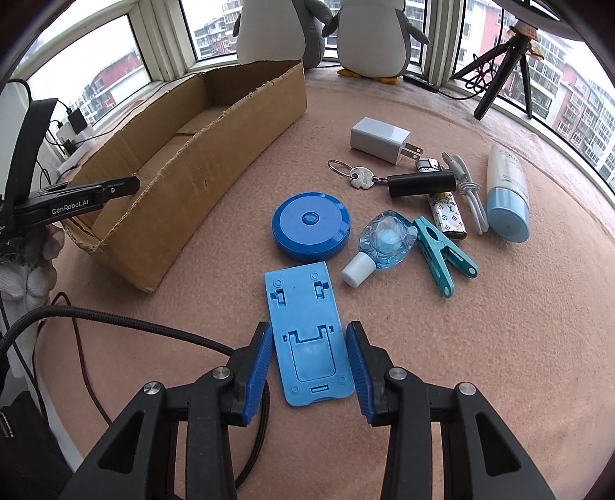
Given the spot at (239, 406) and the light blue phone stand at (308, 339), the farther one from the lens is the light blue phone stand at (308, 339).
In camera coordinates, the round blue case at (311, 225) has a depth of 14.3 centimetres.
Measured from the camera, the white charger at (381, 140) is 17.2 centimetres away.
Taking depth into account, the round blue case at (311, 225) and the teal clip at (442, 254) are 8.7 centimetres apart.
The camera is separated from the spot at (279, 222) by 14.6 centimetres.
Of the cardboard box at (200, 154) and the key at (359, 179), the one sitting further away is the key.
The distance from the camera to the teal clip at (442, 254) is 13.7 centimetres.
The pink tabletop at (461, 365) appears at a camera distance of 10.9 centimetres.
